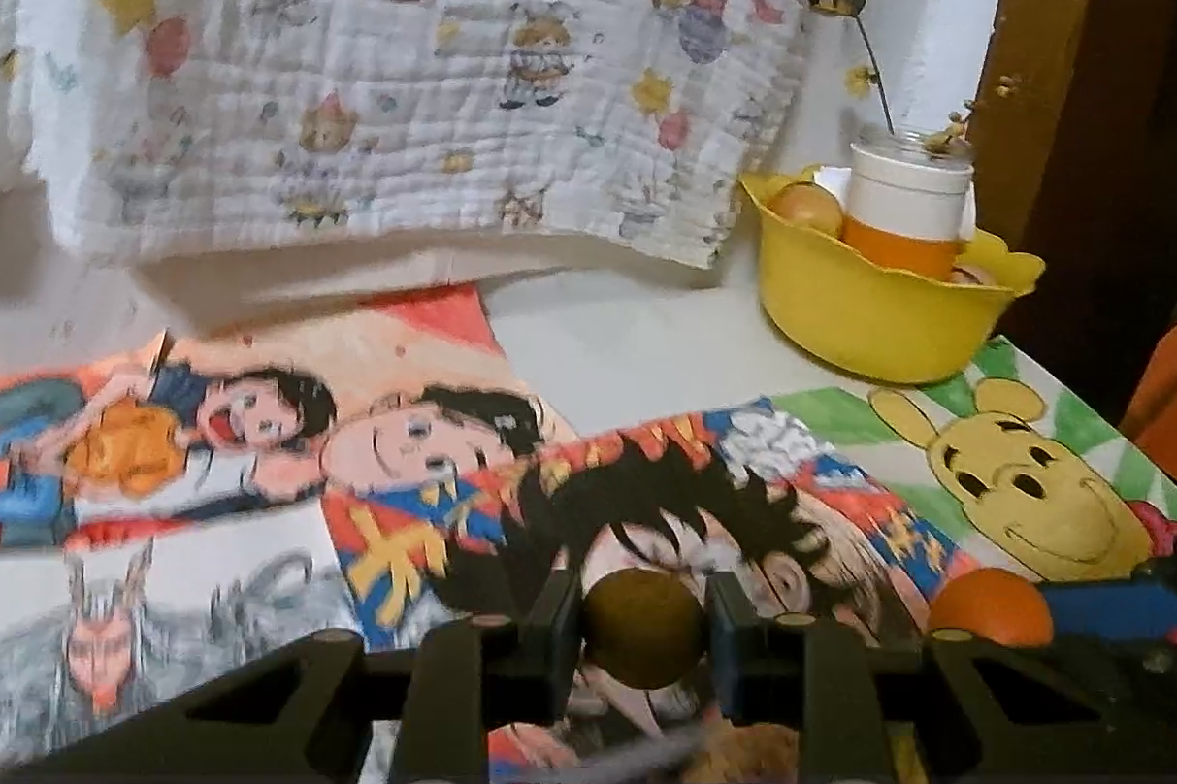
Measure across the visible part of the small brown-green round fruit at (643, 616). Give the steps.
Physical size ≈ 2.4 cm
Edges: (643, 569), (643, 689)
Size in pixels = 689 − 569 = 120 px
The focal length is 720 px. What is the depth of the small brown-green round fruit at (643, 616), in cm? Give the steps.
Depth = focal length × physical size / size in pixels = 720 × 2.4 / 120 = 14.4 cm
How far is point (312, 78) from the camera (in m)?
0.310
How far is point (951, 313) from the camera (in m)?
0.422
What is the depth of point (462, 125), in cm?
37.5
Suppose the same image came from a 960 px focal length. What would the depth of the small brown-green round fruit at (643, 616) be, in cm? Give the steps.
Depth = focal length × physical size / size in pixels = 960 × 2.4 / 120 = 19.2 cm
